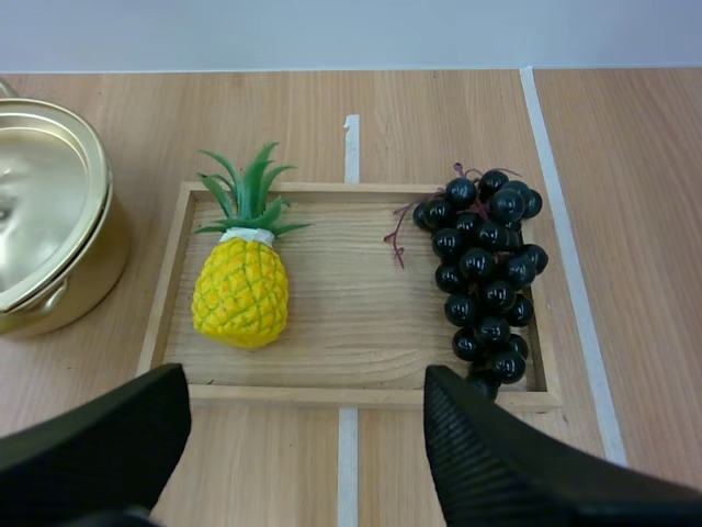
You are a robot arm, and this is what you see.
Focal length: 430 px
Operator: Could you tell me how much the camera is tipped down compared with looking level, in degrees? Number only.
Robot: 64
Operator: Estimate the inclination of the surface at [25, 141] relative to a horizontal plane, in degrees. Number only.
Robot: 4
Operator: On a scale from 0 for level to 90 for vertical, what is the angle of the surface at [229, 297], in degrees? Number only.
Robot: 8
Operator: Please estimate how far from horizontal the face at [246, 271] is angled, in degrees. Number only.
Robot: 20
